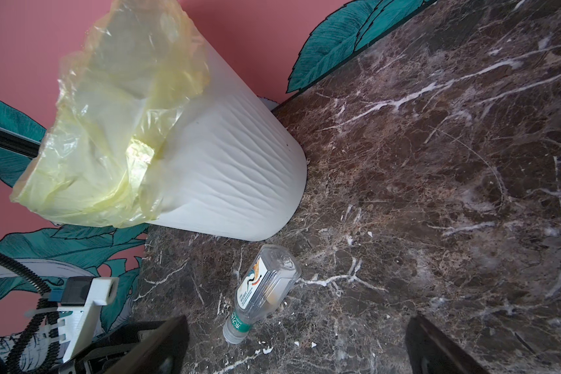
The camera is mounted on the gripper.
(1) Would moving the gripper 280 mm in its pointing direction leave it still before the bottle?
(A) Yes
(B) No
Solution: (B) No
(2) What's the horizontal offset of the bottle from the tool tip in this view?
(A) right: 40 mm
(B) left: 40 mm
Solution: (B) left: 40 mm
